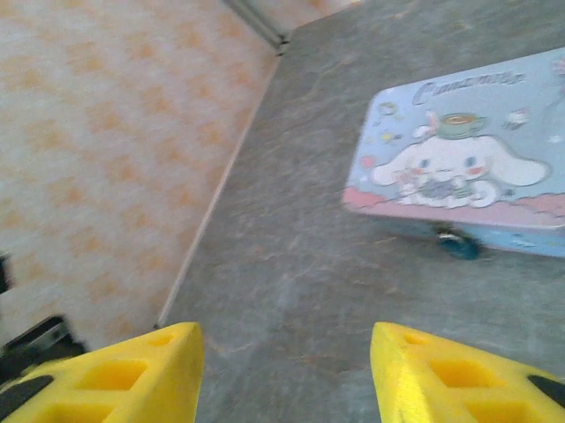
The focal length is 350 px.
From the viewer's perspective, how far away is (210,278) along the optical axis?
56.5 centimetres

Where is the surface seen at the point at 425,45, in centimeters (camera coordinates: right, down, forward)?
(17.2, -20.1, 42.2)

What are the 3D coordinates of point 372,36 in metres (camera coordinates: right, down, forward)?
(0.127, -0.252, 0.501)

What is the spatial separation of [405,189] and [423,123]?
5.9 centimetres

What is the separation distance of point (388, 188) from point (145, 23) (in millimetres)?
559

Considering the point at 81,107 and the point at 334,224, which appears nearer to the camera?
the point at 334,224

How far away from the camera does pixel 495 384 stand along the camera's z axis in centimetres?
6.3

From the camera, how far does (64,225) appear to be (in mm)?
588

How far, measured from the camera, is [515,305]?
0.849 feet

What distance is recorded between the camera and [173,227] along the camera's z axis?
705mm

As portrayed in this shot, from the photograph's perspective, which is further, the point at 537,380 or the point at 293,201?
the point at 293,201

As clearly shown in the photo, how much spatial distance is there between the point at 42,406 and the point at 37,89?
2.070ft

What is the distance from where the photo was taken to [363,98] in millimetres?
465

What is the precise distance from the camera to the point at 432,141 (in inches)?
10.83

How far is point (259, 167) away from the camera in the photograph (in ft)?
1.92

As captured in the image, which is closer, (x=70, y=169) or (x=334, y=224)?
(x=334, y=224)

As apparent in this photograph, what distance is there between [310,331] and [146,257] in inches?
16.86

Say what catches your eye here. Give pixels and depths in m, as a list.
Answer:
- padlock (459, 245): 0.277 m
- light-blue cartoon tin (459, 167): 0.250 m
